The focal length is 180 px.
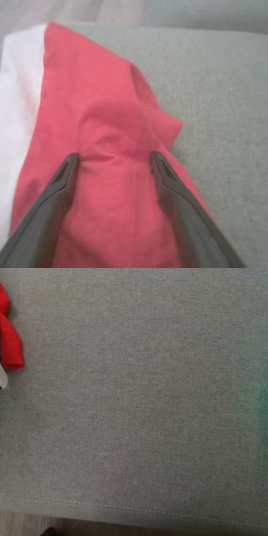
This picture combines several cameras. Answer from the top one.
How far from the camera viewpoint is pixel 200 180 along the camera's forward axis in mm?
115

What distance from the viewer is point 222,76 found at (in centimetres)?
17.0

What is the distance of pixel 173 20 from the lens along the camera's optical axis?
1.266 ft

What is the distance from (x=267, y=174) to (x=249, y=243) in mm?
45

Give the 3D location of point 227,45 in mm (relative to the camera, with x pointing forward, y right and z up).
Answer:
(202, 97, 93)

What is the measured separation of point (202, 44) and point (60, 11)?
3.693 feet

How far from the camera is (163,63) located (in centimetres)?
17.9

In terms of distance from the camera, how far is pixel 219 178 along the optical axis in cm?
11.6

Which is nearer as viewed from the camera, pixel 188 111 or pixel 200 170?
pixel 200 170

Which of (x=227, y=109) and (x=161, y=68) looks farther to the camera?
(x=161, y=68)

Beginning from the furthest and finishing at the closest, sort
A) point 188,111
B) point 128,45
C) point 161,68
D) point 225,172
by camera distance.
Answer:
point 128,45 > point 161,68 > point 188,111 > point 225,172

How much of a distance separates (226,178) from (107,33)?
7.80 inches

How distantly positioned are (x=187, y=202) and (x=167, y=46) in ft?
0.57

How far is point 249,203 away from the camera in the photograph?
0.11m

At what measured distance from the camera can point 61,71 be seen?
0.385 feet

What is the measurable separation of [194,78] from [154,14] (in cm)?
34.7

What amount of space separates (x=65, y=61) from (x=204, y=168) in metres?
0.11

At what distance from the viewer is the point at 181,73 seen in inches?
6.74

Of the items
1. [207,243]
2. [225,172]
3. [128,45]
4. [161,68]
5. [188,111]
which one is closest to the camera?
[207,243]

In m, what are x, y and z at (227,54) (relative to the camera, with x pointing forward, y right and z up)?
(0.191, 0.093, 0.079)

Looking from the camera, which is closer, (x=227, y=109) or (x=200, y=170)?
(x=200, y=170)

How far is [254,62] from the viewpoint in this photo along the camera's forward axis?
184 mm

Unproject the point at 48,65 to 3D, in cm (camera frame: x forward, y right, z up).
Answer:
(12.0, -5.9, 4.7)
